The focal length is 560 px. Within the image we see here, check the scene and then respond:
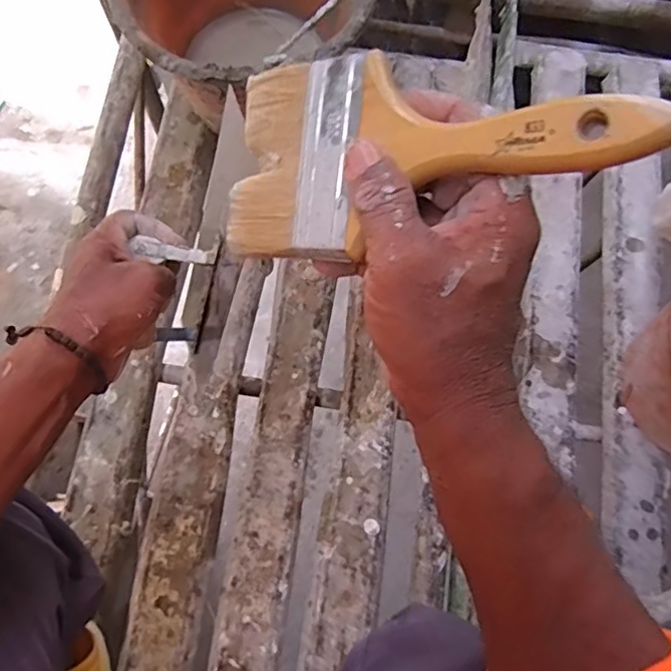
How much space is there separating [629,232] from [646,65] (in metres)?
0.284

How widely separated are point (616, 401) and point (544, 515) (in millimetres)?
559

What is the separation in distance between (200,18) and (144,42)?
19.1 centimetres

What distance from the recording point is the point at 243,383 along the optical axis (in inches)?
27.97

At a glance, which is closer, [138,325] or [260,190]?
[260,190]

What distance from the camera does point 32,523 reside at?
0.391m

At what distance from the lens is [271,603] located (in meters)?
0.623

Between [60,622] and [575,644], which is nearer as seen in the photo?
[575,644]

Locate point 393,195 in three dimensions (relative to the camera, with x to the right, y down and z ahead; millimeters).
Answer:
(24, -58, 235)

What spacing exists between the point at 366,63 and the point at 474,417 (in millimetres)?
170

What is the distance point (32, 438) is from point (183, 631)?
40.0 centimetres

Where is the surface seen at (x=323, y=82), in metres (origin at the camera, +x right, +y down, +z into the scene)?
(-0.006, -0.123, 0.276)

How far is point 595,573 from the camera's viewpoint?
0.228 m

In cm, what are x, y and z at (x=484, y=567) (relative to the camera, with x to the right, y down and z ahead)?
(6.3, 9.8, 24.0)

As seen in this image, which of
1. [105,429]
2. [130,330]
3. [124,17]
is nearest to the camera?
[130,330]

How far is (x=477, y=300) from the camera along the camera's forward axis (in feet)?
0.750

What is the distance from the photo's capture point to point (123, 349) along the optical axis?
35.0 cm

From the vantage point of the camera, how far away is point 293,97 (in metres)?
0.287

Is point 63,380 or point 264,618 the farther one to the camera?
point 264,618

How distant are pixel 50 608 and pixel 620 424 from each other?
0.644 meters

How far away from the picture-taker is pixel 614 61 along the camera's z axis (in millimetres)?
864

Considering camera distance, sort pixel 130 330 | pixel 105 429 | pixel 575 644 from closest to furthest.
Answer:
pixel 575 644, pixel 130 330, pixel 105 429

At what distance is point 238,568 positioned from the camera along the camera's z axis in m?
0.630
